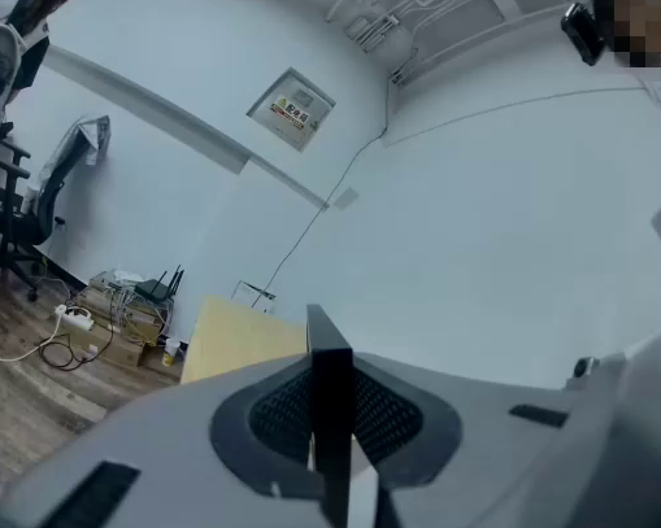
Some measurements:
Q: Between point (420,127) and point (182,200), what's the distance? In m, please. Tell me briefly.
A: Straight-line distance, point (420,127) to point (182,200): 1.658 m.
Q: At what distance from the camera does the wall notice appear? In m, please. Answer in a sentence.
A: From the look of it, the wall notice is 1.158 m from the camera.
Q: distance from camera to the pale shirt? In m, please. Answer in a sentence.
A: I can't see the pale shirt here.
Q: Point (394,170) is how far from the camera? In m, please. Answer in a sentence.
A: The distance between the lens and point (394,170) is 1.145 m.
